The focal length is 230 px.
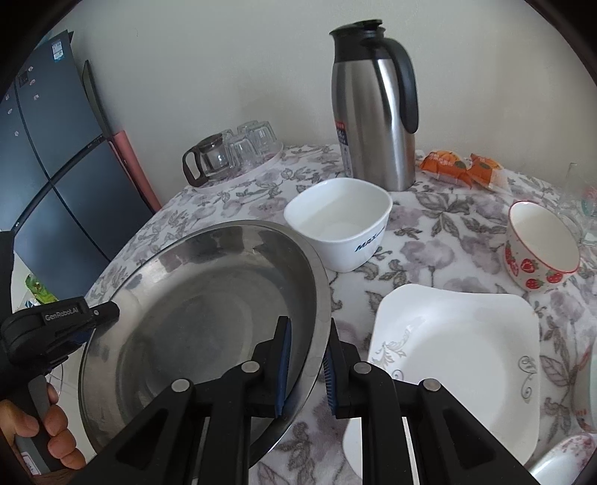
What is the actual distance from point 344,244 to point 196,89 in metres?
0.793

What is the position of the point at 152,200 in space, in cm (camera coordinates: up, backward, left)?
(42.8, -127.2, 101.3)

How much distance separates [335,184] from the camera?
0.280m

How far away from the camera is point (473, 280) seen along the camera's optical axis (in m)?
0.200

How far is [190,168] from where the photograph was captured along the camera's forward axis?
51.4cm

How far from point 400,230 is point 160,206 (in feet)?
5.279

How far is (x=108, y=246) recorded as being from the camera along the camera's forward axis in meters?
0.982

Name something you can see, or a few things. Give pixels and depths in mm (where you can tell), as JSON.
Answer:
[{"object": "strawberry bowl", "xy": [541, 242]}, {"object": "white square bowl", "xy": [339, 219], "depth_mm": 305}, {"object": "large steel basin", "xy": [209, 316], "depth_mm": 180}, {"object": "white square plate", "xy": [455, 365], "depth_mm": 150}, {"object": "steel thermos jug", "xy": [372, 112], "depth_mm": 249}]

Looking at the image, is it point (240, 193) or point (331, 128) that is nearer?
point (240, 193)

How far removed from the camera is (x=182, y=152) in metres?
0.846

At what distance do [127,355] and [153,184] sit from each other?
1441 mm

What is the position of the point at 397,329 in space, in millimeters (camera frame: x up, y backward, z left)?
(-56, -177, -80)

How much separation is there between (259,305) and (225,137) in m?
0.526

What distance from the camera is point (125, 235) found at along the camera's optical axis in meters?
1.078

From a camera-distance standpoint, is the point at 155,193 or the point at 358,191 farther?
the point at 155,193

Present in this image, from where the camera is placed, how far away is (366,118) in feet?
0.853

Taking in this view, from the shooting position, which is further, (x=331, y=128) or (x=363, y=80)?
(x=331, y=128)

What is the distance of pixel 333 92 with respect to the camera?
264mm
